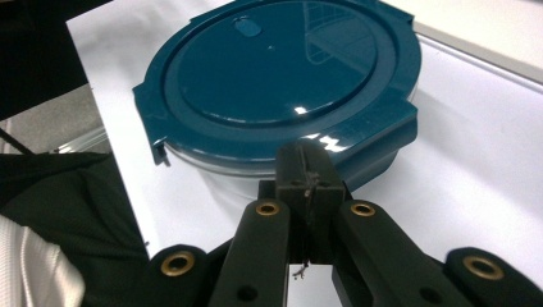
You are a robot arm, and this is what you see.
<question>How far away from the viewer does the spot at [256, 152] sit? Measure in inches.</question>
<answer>around 4.1 inches</answer>
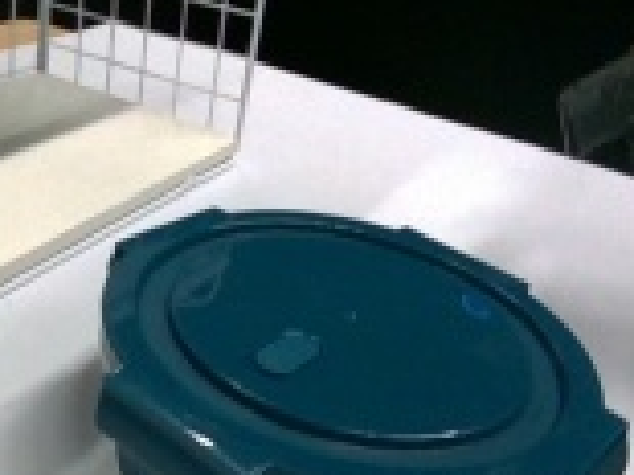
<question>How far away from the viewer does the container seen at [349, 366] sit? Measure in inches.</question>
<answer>around 9.9 inches</answer>
